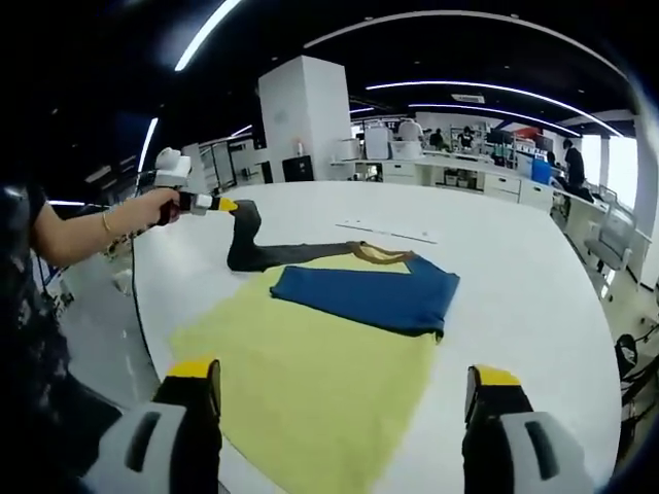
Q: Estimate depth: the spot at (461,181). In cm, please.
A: 401 centimeters
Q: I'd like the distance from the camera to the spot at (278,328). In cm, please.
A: 30 centimeters
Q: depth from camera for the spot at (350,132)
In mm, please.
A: 3023 millimeters
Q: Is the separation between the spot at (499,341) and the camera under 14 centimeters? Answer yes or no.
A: no
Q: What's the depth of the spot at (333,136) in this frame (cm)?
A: 277 centimeters
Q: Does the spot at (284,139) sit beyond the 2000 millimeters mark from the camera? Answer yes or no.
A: yes
